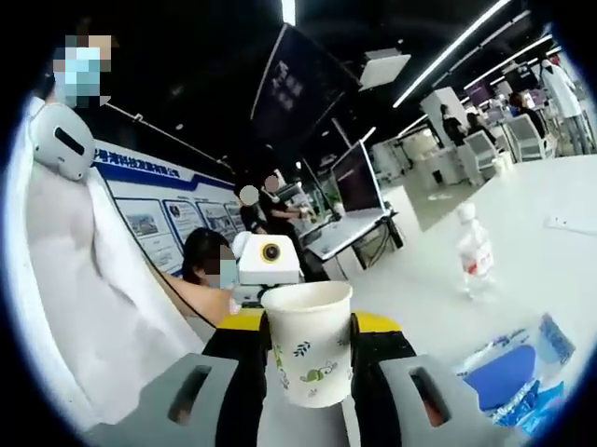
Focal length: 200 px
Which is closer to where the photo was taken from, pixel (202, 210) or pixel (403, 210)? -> pixel (403, 210)
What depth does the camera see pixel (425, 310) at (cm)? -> 31
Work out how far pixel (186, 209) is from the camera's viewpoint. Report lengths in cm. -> 212
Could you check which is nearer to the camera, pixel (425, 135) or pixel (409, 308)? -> pixel (409, 308)
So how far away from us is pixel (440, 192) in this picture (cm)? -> 354
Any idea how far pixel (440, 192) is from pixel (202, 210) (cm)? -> 455
